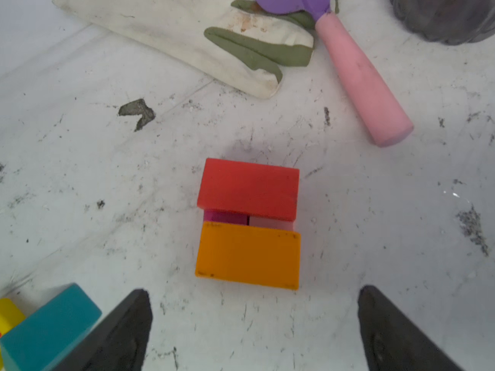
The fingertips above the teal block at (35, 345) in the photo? yes
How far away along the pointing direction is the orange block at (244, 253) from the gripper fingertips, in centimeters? 4.6 cm
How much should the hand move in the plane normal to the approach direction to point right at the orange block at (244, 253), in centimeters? left 0.3 cm, then down 2.7 cm
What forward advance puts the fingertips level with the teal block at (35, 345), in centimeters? 2.4 cm
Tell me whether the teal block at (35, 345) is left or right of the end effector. left
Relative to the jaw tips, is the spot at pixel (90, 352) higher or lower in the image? lower
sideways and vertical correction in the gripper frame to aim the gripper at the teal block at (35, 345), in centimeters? left 12.2 cm, then down 7.1 cm
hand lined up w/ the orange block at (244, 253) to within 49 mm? yes
